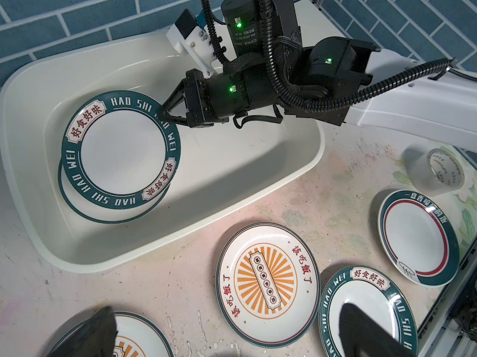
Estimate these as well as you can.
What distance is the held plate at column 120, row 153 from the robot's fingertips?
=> 0.372 metres
